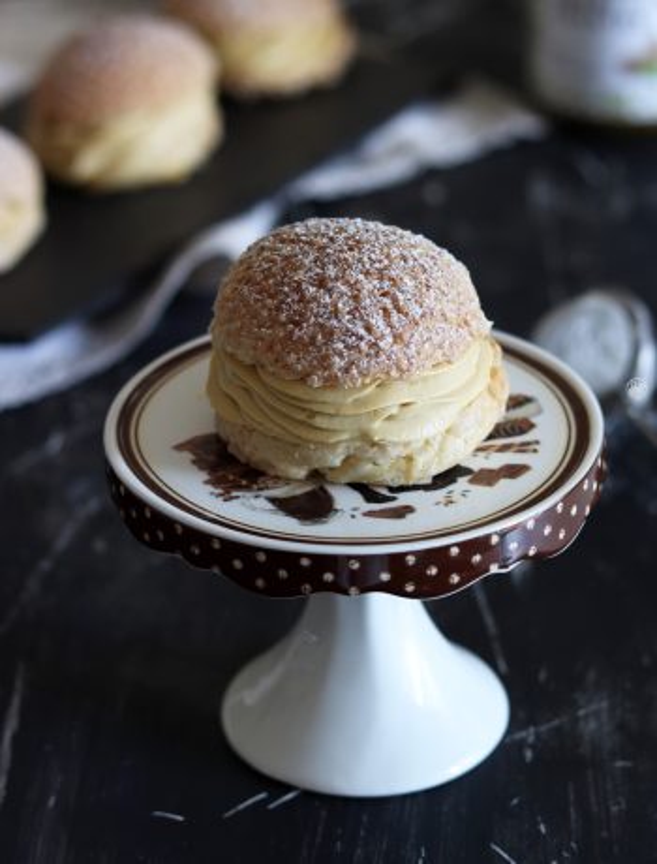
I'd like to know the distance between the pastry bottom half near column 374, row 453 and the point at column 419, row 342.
Approximately 3 cm
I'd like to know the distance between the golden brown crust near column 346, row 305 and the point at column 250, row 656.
Approximately 14 cm
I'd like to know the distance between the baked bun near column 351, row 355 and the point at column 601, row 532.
Approximately 18 cm
